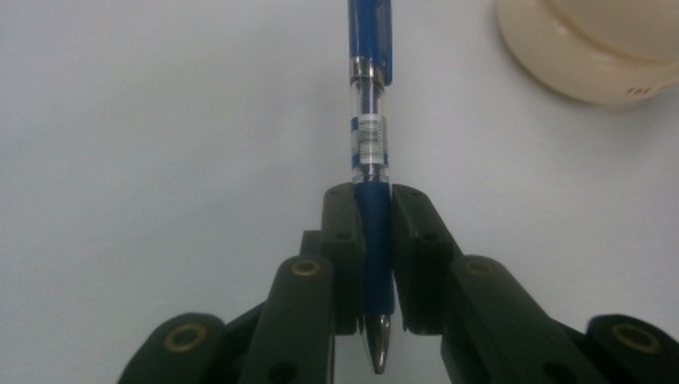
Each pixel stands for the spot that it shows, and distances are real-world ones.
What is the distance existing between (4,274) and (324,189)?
12.1 cm

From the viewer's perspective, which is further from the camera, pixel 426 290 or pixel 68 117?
pixel 68 117

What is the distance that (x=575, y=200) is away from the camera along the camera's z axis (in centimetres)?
16.4

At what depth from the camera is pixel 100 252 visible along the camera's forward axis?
13.1cm

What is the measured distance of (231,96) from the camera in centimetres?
15.9

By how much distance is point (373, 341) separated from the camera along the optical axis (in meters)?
0.09

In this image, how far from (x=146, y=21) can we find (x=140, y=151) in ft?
0.23

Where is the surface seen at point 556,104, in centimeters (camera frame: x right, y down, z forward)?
(11.4, -4.6, 18.2)

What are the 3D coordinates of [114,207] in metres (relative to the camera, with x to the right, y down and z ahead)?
(-0.089, 0.006, 0.137)

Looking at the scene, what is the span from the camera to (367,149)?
0.09m

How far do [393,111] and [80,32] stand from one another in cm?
15.1

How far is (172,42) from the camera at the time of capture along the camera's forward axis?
0.17 m

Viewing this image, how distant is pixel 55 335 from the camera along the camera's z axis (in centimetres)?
12.0

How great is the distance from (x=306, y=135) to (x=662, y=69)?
0.532ft

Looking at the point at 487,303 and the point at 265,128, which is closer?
the point at 487,303

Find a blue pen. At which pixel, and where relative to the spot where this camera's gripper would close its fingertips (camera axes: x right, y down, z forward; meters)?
(370, 128), offset (-0.001, -0.024, -0.021)

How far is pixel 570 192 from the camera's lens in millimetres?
165

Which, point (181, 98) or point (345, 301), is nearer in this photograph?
point (345, 301)
